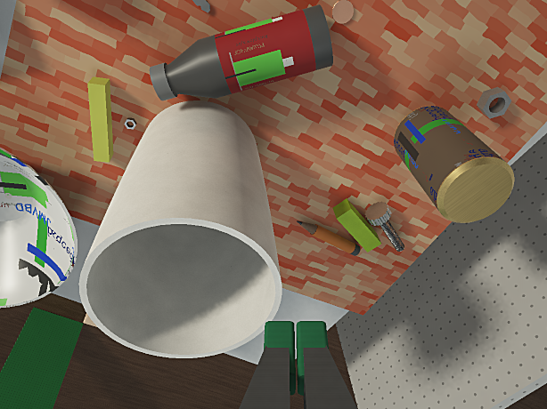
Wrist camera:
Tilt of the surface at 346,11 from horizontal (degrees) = 0
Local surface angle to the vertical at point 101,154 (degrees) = 90
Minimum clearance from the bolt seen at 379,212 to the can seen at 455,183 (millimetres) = 53
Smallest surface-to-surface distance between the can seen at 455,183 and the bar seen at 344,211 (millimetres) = 76
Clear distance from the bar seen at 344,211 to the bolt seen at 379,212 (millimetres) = 4
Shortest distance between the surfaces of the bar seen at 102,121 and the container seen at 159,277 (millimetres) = 27
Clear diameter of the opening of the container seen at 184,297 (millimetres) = 121
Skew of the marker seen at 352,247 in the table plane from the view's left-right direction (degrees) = 33
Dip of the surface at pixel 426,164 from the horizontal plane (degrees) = 90
